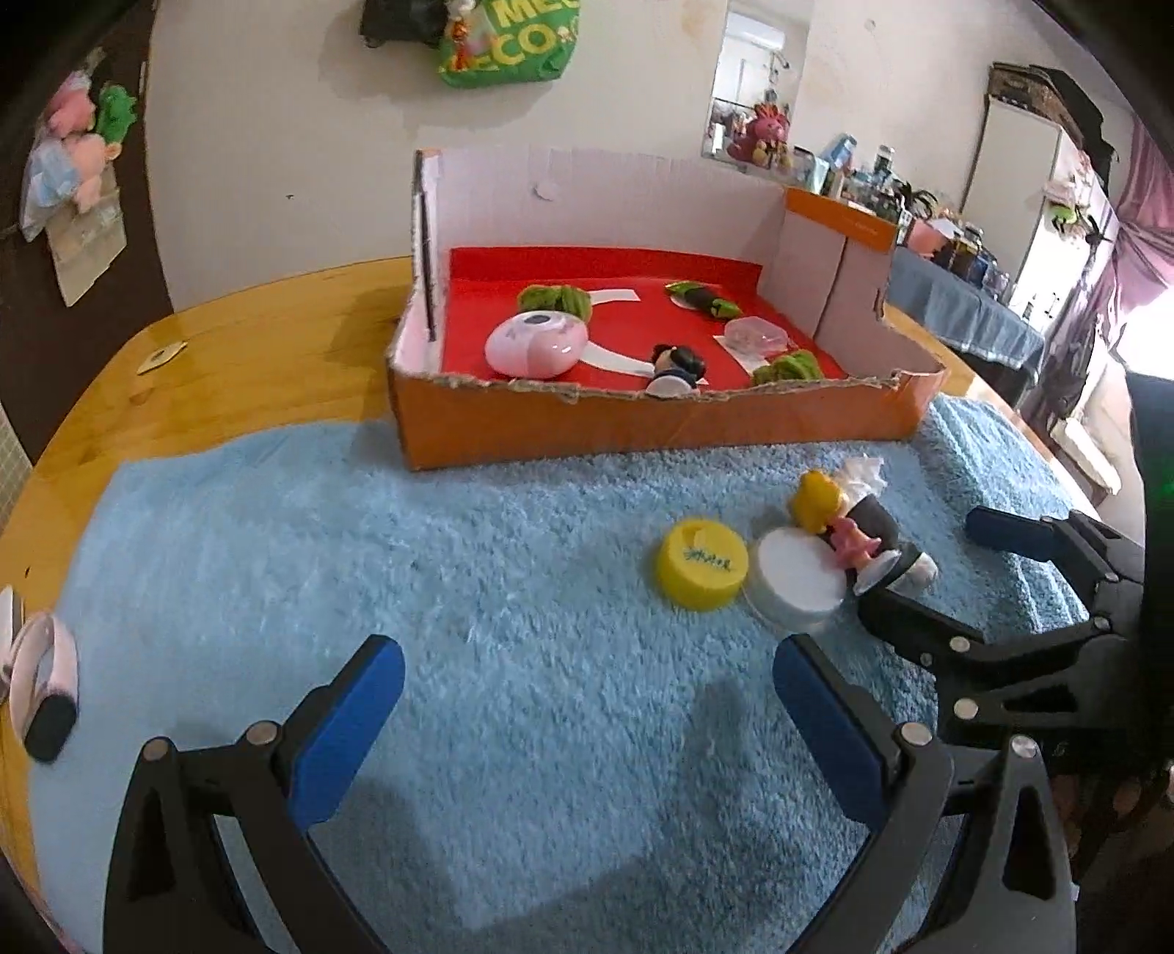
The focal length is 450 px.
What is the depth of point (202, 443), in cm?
18.1
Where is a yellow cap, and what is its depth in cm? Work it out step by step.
Location: (703, 561)
Edges: (662, 545), (741, 584)
Size in pixels = √((741 − 662)² + (584 − 545)²) = 88 px
Physical size ≈ 2.9 cm
Depth = focal length × physical size ÷ size in pixels = 450 × 2.9 ÷ 88 = 14.8 cm
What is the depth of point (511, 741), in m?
0.11
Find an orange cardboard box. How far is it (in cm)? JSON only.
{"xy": [825, 256], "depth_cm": 26.6}
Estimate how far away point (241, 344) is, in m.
0.25
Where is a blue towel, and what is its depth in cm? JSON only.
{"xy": [588, 770], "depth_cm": 10.6}
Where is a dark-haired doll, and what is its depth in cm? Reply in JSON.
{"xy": [679, 372], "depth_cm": 18.9}
